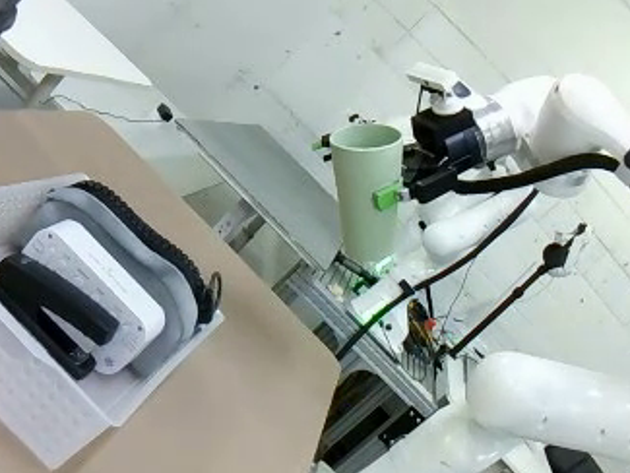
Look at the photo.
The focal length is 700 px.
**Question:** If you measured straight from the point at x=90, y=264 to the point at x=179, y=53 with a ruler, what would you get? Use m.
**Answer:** Around 3.28 m.

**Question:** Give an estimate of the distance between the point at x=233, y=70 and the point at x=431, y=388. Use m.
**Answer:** Straight line: 2.16 m.

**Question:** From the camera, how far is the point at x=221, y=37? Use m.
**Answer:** 3.61 m.

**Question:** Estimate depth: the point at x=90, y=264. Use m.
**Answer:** It's roughly 0.57 m from the lens.

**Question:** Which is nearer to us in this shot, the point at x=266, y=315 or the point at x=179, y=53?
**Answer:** The point at x=266, y=315, by the look of it.

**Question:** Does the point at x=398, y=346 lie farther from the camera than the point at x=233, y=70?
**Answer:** No.

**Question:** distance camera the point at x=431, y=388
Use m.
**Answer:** Roughly 2.13 m from the viewpoint.

